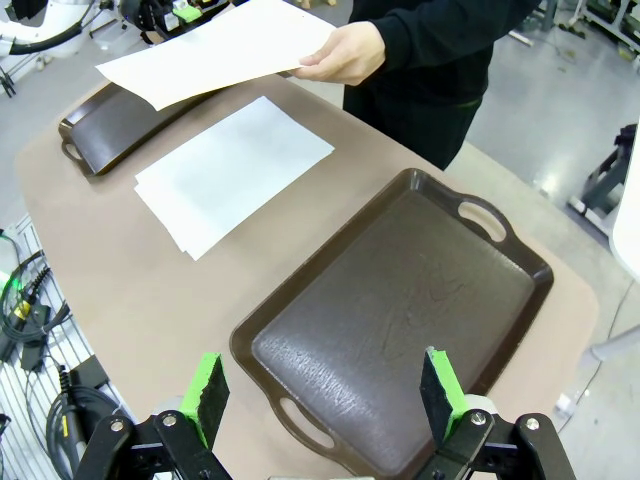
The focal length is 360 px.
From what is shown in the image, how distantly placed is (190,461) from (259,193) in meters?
0.457

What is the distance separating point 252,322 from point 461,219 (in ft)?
1.003

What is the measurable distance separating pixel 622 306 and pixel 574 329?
124.3cm

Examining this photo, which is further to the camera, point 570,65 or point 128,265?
point 570,65

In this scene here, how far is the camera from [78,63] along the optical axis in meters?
2.209

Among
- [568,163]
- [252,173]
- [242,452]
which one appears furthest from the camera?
[568,163]

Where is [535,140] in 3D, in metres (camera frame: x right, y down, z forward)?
(1.150, -0.571, 1.571)

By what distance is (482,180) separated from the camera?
151.6 cm

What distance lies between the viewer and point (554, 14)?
2.006 meters

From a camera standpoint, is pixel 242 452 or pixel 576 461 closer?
pixel 242 452

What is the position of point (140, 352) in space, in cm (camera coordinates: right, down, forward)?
(-21.8, 12.8, 41.7)

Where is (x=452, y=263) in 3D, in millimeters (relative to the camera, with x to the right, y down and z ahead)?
(182, 16, 448)

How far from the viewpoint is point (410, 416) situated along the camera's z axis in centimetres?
37.3

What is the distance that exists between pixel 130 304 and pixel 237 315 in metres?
0.156

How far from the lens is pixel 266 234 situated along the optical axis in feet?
1.583

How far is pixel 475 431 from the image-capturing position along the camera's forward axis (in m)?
0.083

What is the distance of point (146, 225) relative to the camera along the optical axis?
506mm

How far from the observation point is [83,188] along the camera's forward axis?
0.560 meters

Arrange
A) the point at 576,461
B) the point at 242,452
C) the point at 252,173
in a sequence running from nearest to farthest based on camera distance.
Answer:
the point at 242,452 → the point at 252,173 → the point at 576,461

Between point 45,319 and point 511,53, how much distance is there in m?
2.702

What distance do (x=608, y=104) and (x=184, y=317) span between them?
102.00 inches

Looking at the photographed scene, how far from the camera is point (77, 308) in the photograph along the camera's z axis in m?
0.449

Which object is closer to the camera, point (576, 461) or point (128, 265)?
point (128, 265)
